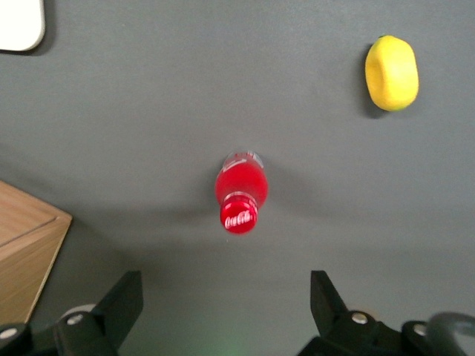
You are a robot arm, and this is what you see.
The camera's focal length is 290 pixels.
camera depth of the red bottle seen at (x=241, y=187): 0.23 metres.
